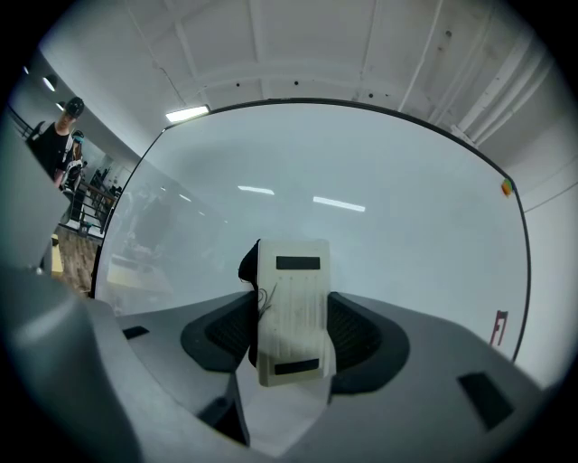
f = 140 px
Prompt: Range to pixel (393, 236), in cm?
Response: 12.5 centimetres

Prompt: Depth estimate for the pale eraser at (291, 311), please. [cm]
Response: 8.6 centimetres

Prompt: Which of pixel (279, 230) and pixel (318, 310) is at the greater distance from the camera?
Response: Pixel (279, 230)

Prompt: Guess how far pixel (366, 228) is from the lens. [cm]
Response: 13.3 centimetres

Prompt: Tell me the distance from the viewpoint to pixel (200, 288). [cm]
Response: 14.3 centimetres

